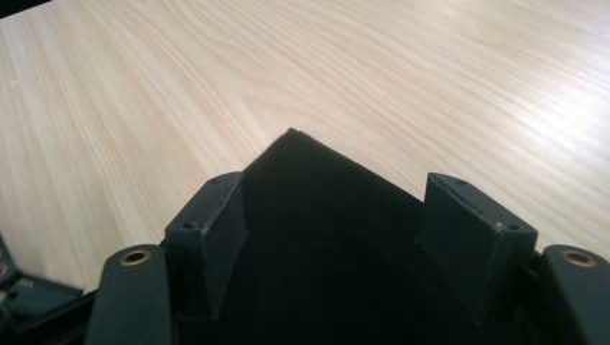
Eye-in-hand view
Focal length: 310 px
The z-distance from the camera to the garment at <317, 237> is 165 mm.
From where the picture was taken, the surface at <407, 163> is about 185 mm away.
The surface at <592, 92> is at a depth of 203 mm.
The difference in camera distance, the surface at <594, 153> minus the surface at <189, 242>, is 110 mm.
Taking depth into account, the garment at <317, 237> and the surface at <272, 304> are 41 mm apart.
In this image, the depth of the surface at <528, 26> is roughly 243 mm.
